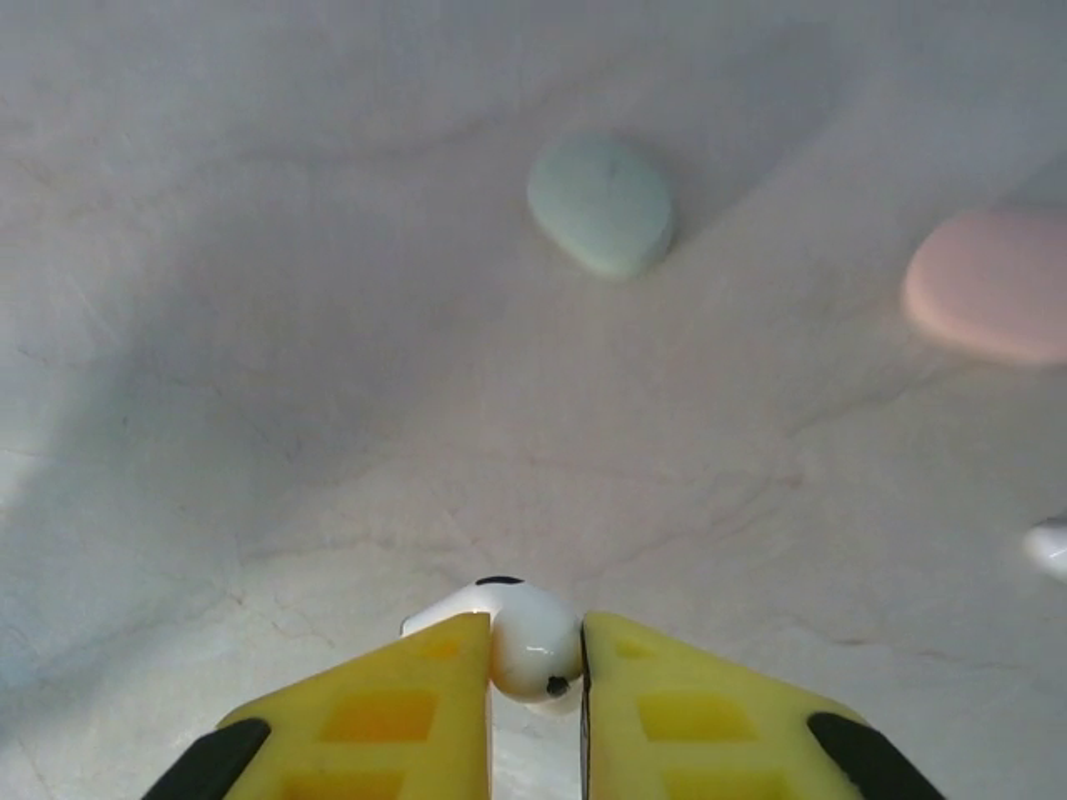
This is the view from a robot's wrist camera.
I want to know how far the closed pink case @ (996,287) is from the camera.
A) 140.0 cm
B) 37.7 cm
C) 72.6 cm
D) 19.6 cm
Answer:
D
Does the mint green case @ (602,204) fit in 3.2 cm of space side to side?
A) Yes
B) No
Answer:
B
